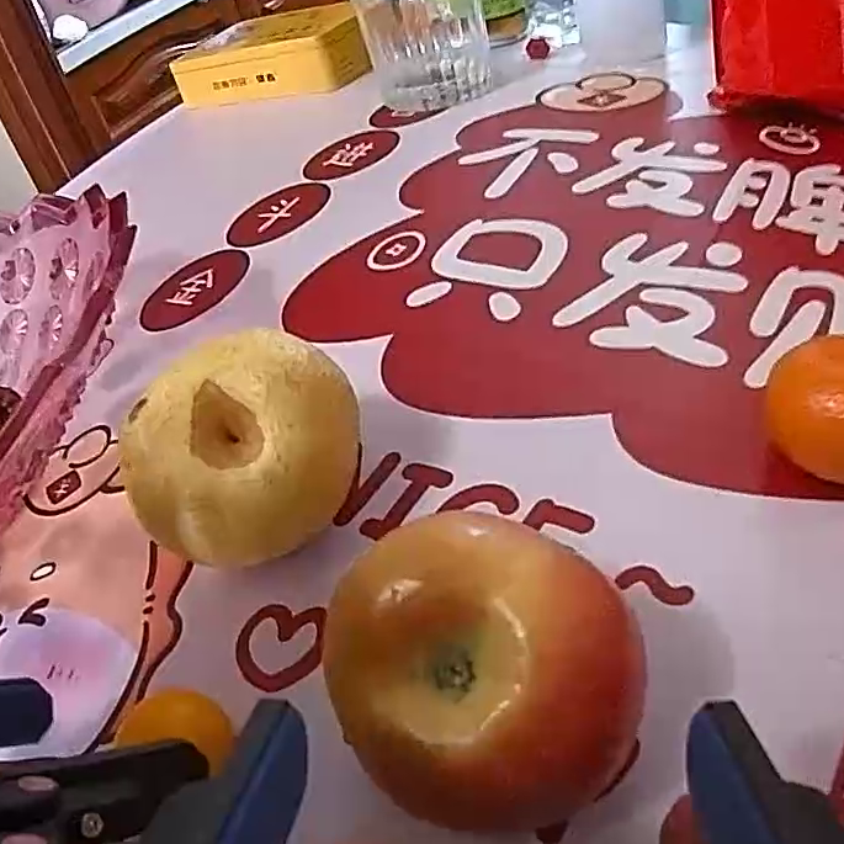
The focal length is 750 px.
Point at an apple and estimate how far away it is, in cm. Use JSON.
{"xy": [482, 661], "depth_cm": 13.6}
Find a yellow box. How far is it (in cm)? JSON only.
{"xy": [284, 54], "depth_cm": 47.9}
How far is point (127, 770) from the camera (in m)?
0.13
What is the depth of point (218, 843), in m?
0.08
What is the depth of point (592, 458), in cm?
22.8
